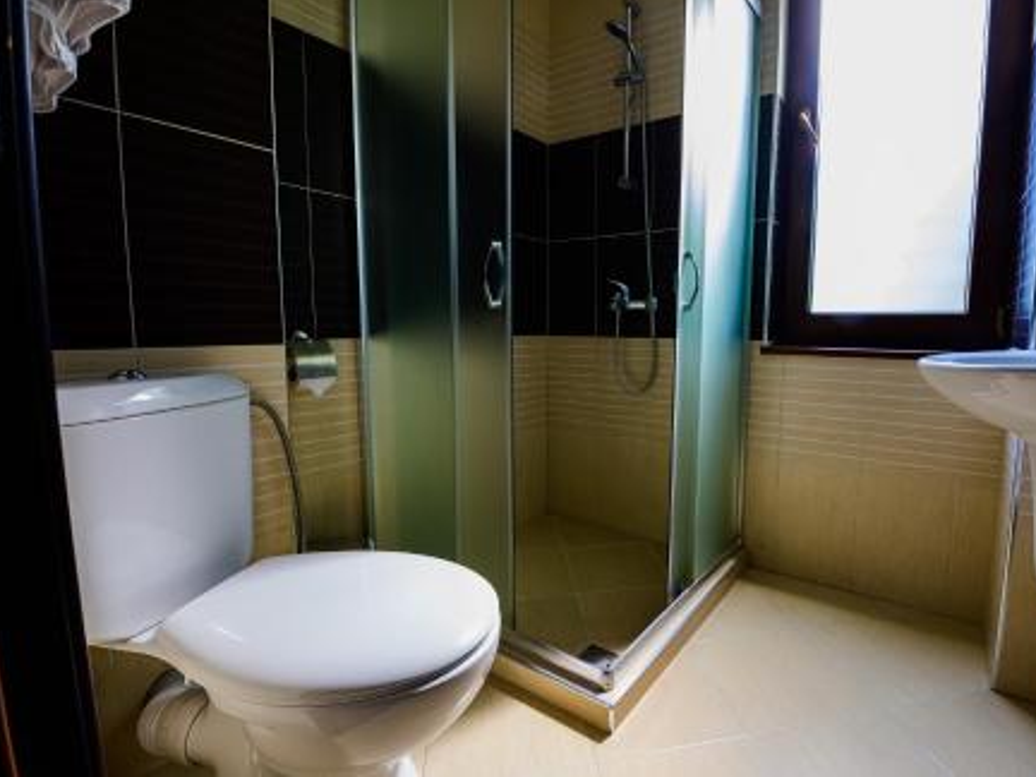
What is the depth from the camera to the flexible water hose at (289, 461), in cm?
118.9
